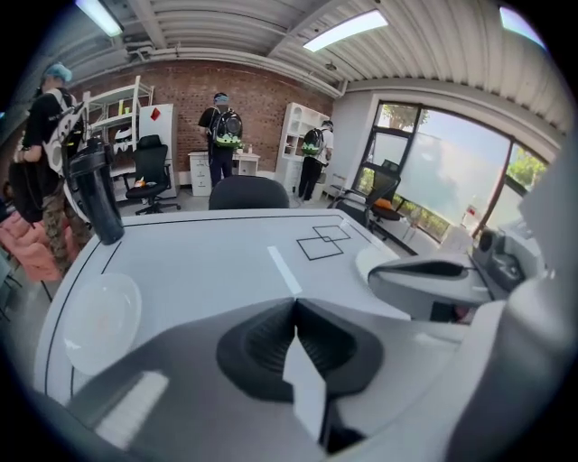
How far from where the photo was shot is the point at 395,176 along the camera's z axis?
193.9 cm

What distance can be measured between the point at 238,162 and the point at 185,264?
2.483 meters

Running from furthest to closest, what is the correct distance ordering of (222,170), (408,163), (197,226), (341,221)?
(408,163) > (222,170) > (341,221) > (197,226)

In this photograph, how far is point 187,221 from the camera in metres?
0.283

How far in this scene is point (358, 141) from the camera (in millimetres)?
2436

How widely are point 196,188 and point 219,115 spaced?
51.99 inches

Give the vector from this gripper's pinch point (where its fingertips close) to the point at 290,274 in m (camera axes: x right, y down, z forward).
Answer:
(-0.013, 0.022, 0.118)

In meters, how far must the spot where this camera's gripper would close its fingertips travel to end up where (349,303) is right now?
0.138

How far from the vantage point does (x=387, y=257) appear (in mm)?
319

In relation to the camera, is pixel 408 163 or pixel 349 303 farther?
pixel 408 163

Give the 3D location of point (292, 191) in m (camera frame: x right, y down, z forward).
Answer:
(-0.021, -0.869, 2.919)

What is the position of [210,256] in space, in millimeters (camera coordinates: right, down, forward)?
(-147, 46, 221)

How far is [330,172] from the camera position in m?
3.162

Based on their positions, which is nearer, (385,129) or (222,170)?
(222,170)

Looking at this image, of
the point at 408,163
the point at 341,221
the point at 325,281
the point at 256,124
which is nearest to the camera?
the point at 325,281

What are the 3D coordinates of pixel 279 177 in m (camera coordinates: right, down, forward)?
(-0.302, -1.200, 2.895)

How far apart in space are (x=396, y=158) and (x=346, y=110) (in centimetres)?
164.1

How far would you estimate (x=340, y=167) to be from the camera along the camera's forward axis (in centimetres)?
294.4

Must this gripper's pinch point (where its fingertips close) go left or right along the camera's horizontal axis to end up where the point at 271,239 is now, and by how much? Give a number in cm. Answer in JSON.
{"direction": "left", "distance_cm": 5.6}

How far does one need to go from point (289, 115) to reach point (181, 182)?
2.555m

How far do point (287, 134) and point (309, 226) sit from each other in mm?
2901

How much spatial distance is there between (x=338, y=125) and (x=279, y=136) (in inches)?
58.08

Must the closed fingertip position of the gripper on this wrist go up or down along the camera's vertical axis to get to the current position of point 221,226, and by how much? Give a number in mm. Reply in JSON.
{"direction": "up", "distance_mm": 63}

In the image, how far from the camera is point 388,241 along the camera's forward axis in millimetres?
2134

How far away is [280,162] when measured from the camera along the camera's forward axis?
2795 millimetres

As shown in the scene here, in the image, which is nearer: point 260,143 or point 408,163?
point 408,163

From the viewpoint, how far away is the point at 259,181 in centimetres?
71.6
